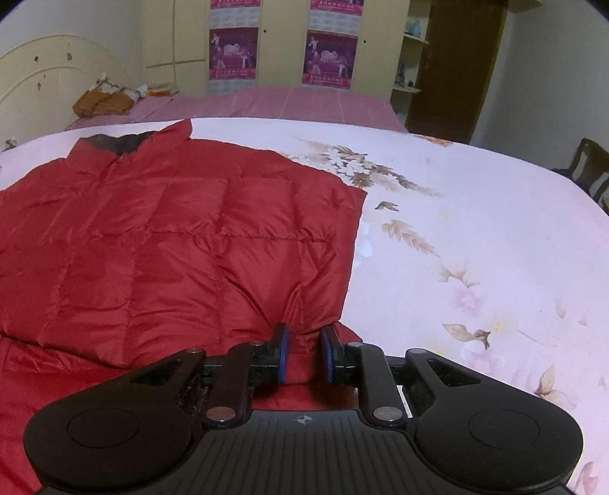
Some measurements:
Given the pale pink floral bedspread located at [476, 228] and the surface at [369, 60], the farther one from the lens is the surface at [369, 60].
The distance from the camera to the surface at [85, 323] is 130 millimetres.
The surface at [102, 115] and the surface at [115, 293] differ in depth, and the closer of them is the surface at [115, 293].
